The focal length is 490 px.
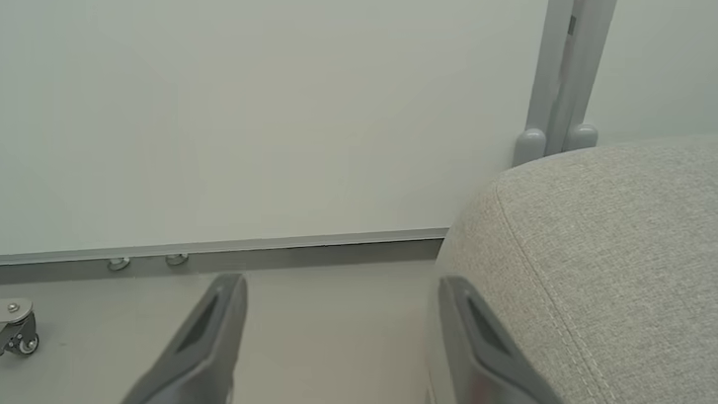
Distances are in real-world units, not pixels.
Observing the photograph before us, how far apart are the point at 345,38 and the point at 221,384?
0.560 meters

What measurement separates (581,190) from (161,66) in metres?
0.492

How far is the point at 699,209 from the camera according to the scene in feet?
1.013

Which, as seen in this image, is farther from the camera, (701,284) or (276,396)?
(276,396)

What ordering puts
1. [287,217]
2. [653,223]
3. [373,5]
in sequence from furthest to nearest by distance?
[287,217] → [373,5] → [653,223]

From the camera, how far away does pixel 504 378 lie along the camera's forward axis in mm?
78

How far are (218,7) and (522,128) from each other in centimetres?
41.5

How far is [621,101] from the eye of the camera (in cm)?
66.2

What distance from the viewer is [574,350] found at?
0.260 metres

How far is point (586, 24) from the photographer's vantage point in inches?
23.97

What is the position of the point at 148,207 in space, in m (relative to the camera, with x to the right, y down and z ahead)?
(-0.313, 0.009, 0.702)

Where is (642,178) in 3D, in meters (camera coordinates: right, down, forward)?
(0.195, -0.015, 0.348)

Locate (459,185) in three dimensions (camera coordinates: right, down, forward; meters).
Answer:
(0.145, -0.022, 0.717)

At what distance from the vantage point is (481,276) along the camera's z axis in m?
0.349

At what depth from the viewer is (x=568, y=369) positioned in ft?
0.839

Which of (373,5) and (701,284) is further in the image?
(373,5)

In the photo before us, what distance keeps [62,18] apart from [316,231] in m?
0.426

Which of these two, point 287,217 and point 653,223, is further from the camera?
point 287,217

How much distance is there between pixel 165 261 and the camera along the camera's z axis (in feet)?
2.706

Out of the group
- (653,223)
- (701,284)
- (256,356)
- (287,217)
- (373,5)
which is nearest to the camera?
(701,284)

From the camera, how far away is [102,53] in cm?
58.1

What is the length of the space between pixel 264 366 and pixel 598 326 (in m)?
0.478

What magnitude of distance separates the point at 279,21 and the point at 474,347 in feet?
1.831
